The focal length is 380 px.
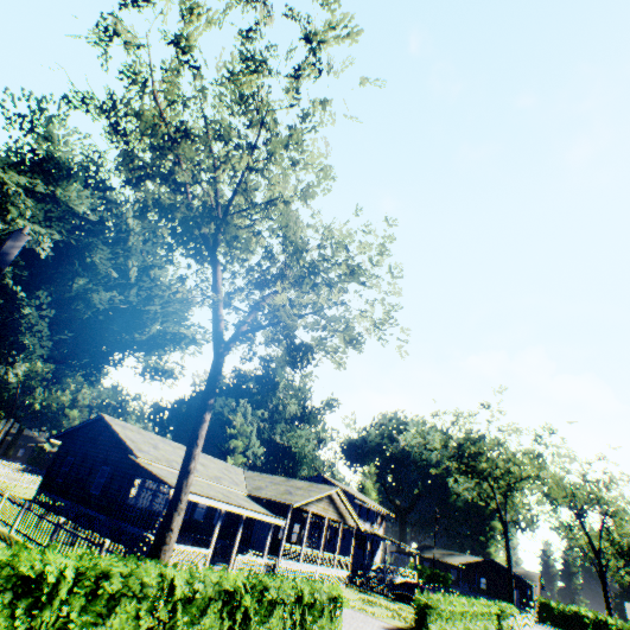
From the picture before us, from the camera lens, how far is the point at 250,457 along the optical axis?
5957 centimetres

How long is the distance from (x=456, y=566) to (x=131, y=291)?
7491 centimetres

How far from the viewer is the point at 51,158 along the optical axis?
3680cm

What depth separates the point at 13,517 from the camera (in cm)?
1622

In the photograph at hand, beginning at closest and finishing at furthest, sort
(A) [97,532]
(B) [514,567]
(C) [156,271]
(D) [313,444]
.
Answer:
(A) [97,532] → (C) [156,271] → (D) [313,444] → (B) [514,567]

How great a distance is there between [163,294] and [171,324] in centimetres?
607

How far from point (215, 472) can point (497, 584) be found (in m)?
66.0

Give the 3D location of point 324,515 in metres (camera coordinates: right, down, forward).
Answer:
(0.63, 15.76, 29.87)

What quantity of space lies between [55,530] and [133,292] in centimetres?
3635

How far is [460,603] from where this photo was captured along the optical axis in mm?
23092

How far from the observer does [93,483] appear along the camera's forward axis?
915 inches

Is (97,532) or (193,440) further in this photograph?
(97,532)

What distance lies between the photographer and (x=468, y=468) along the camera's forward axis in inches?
1945

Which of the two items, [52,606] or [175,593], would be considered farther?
[175,593]

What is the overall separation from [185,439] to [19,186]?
42409 millimetres

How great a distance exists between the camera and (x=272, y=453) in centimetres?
6700

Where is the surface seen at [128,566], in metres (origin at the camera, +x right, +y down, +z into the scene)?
(-3.52, 4.73, 6.89)

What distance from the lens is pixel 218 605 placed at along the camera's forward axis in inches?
335

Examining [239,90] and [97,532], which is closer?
[239,90]

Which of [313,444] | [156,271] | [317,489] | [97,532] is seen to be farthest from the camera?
[313,444]

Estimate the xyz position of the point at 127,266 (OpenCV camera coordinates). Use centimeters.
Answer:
(-2526, -648, 4929)

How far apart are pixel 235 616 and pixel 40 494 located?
2551cm

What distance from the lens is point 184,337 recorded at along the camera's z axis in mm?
51436
